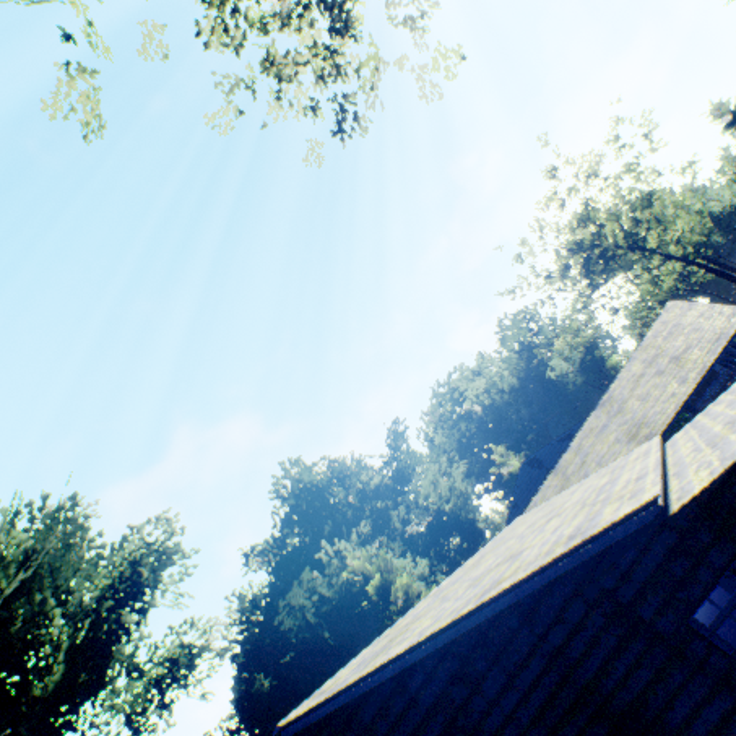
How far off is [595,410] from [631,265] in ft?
197

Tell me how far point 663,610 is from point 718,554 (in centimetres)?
91

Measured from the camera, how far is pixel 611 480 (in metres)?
11.0

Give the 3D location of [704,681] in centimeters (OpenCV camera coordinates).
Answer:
(403, 373, 616)

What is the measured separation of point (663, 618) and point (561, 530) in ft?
8.53

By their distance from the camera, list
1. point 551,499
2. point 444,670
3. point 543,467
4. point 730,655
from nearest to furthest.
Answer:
point 730,655, point 444,670, point 551,499, point 543,467

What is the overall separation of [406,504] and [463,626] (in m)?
47.6

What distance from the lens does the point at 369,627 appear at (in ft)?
144

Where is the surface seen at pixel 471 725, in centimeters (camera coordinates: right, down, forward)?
(151, 503, 756)

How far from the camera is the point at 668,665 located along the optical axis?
6351 millimetres

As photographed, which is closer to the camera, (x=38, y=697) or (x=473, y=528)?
(x=38, y=697)

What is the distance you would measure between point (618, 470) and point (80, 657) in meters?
32.6

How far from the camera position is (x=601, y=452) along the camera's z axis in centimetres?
1767

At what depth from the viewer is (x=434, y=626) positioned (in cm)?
767

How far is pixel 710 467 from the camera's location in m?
6.37

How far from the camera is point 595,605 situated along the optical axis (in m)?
6.79

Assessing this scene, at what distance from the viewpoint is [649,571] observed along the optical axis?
19.9 feet

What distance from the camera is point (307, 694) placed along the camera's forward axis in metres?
41.2

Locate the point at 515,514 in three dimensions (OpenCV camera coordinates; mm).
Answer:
(11595, 11229, 40204)

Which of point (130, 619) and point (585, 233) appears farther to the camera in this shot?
point (585, 233)

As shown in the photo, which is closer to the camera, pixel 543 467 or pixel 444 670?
pixel 444 670

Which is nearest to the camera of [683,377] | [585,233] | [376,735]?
[376,735]

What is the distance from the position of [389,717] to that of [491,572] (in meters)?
2.74
